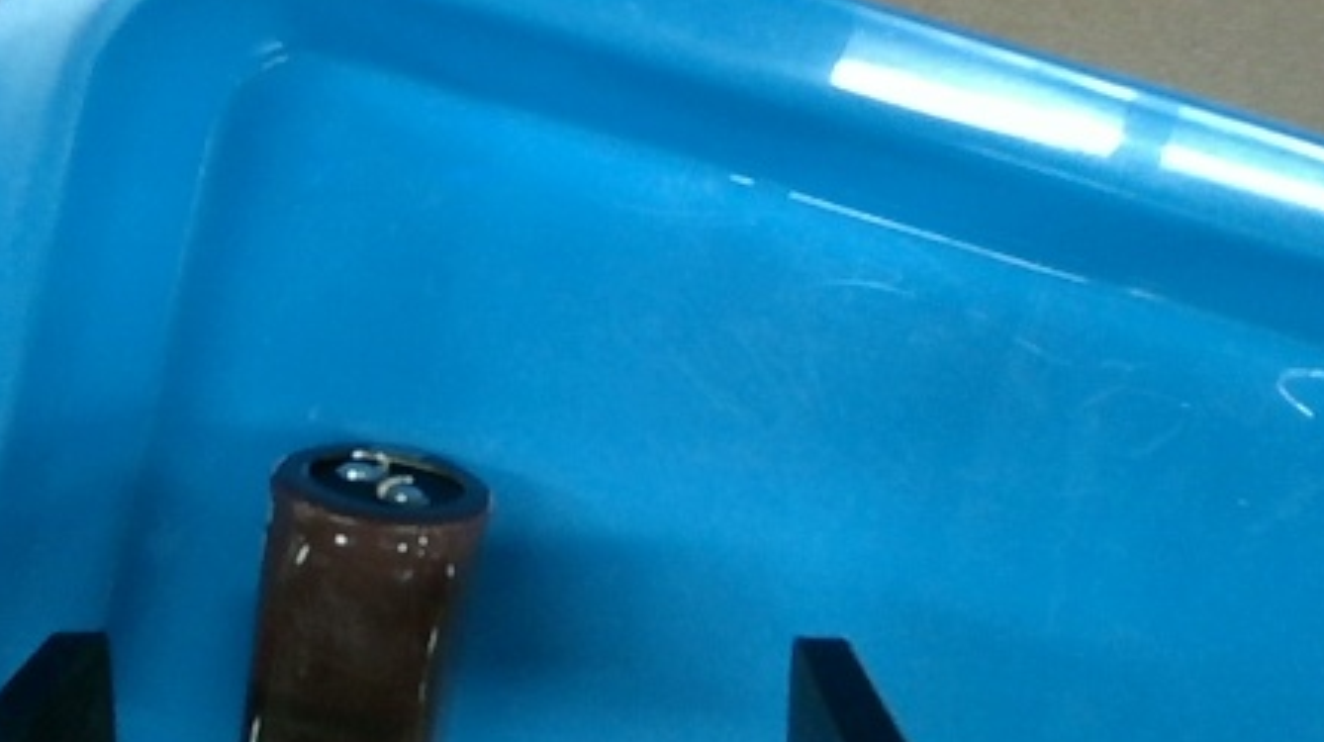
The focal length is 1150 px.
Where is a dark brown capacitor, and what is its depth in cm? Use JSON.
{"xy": [354, 698], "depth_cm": 14.5}
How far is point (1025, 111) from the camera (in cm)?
13.2
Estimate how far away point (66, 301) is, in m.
0.143
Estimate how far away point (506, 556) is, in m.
0.172
